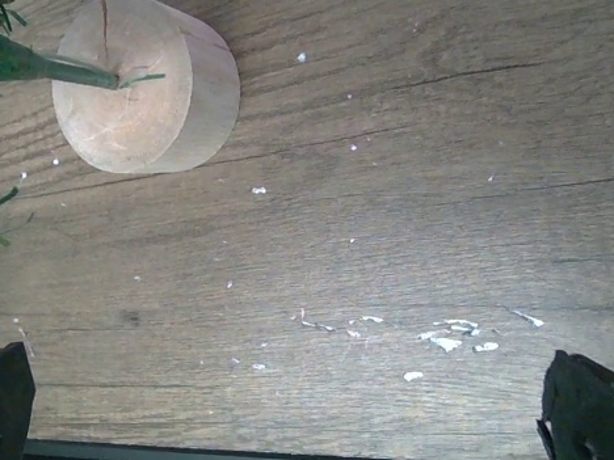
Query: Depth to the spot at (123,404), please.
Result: Approximately 35.2 centimeters.
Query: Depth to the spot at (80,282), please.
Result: Approximately 35.5 centimeters.
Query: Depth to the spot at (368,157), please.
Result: Approximately 27.0 centimeters.
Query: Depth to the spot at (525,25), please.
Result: Approximately 23.5 centimeters.
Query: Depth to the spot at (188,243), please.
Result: Approximately 31.8 centimeters.
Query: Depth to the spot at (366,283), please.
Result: Approximately 27.9 centimeters.
